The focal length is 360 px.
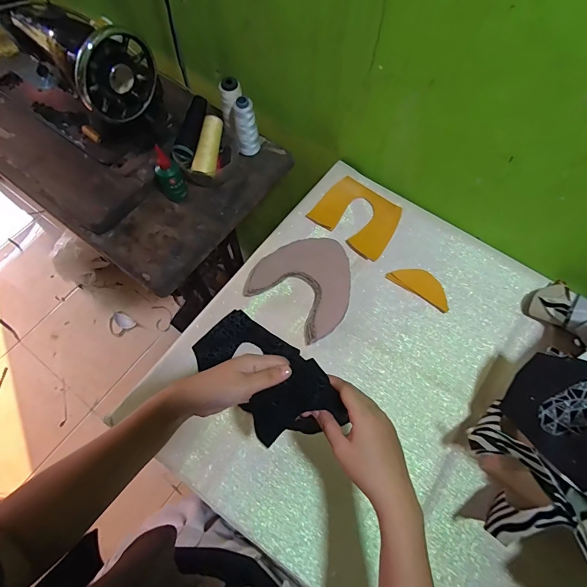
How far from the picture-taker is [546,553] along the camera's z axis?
0.46m

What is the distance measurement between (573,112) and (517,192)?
12.9 cm

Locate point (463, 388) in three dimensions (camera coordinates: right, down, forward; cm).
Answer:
(26.1, 14.6, 55.5)

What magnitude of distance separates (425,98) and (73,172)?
635mm

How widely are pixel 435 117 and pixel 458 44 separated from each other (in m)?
0.10

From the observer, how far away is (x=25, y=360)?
4.243 feet

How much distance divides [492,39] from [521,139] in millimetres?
130

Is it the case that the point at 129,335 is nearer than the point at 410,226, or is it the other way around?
the point at 410,226

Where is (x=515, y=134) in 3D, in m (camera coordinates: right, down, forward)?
(0.294, -0.211, 0.479)

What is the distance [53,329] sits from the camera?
1334mm

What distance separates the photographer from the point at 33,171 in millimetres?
692

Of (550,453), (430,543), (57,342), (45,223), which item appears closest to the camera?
(550,453)

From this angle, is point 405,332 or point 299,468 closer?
point 299,468

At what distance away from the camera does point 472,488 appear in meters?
0.50

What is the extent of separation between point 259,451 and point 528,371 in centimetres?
37.9

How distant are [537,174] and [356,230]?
27.9 cm

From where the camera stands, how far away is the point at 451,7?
16.40 inches

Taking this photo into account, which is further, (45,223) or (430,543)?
(45,223)

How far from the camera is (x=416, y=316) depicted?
0.60m

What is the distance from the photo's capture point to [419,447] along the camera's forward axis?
1.714 feet

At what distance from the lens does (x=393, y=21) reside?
467 mm

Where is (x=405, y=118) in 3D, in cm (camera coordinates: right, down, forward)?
(17.6, -27.5, 56.8)

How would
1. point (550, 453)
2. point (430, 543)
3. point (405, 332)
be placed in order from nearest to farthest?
point (550, 453) < point (430, 543) < point (405, 332)
